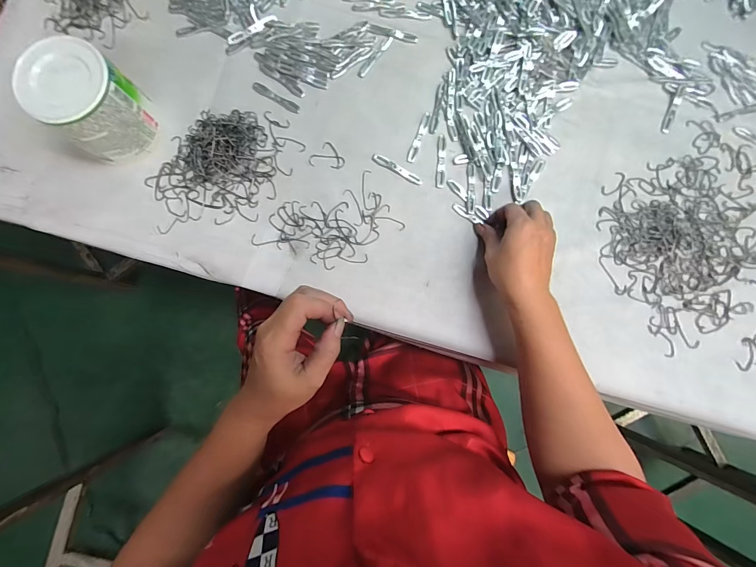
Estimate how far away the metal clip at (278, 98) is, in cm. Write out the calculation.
Edge pixels: (252, 84), (298, 111)
Physical span ≈ 6.9 cm
Span in the image = √((298 - 252)² + (111 - 84)²) = 53 px
Focal length ≈ 330 px
Distance = focal length · physical span / span in the image = 330 · 6.9 / 53 = 43.0 cm
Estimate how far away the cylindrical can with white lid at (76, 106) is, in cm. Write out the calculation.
Edge pixels: (21, 54), (152, 144)
Physical span ≈ 17.9 cm
Span in the image = √((152 - 21)² + (144 - 54)²) = 159 px
Distance = focal length · physical span / span in the image = 330 · 17.9 / 159 = 37.2 cm
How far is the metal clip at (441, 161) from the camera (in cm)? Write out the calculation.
Edge pixels: (441, 135), (440, 188)
Physical span ≈ 6.8 cm
Span in the image = √((441 - 440)² + (188 - 135)²) = 53 px
Distance = focal length · physical span / span in the image = 330 · 6.8 / 53 = 42.3 cm
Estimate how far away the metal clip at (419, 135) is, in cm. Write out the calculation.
Edge pixels: (429, 113), (409, 163)
Physical span ≈ 6.9 cm
Span in the image = √((429 - 409)² + (163 - 113)²) = 54 px
Distance = focal length · physical span / span in the image = 330 · 6.9 / 54 = 42.2 cm
